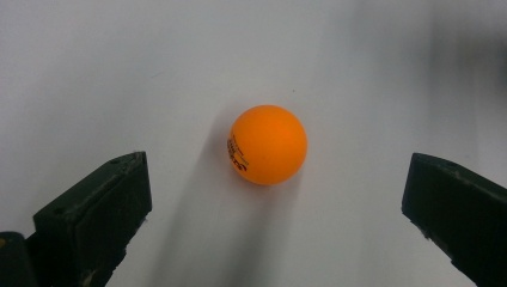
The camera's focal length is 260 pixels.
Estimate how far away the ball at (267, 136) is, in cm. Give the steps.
True size ≈ 3.8 cm
Edge pixels: (267, 105), (267, 184)
Size in the image = 184 - 105 = 79 px
Distance from the camera = focal length * true size / size in the image = 260 * 3.8 / 79 = 12.5 cm
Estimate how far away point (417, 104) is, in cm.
19.6
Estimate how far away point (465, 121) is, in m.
0.199
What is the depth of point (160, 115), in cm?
15.4
